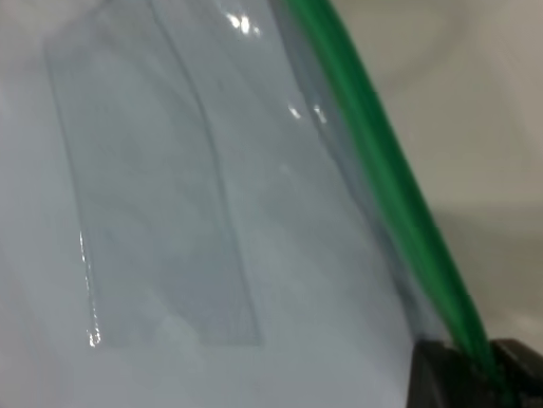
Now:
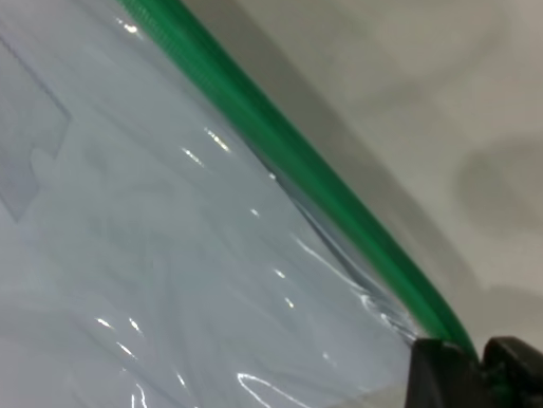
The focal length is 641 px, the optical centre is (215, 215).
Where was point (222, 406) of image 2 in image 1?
out of view
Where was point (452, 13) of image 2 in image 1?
out of view
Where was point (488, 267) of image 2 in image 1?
out of view
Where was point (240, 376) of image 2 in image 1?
out of view
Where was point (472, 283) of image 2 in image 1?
out of view
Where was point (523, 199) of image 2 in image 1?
out of view
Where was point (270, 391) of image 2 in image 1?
out of view
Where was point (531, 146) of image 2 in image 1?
out of view
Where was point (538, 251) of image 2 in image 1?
out of view
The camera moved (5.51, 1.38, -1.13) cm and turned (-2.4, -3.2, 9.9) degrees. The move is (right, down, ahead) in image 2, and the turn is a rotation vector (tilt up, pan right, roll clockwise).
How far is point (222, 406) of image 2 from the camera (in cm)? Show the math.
In image 1: out of view, so can't triangulate
Depth ≈ 21.0 cm
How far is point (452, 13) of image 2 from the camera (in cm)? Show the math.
In image 1: out of view, so can't triangulate
Depth ≈ 18.2 cm
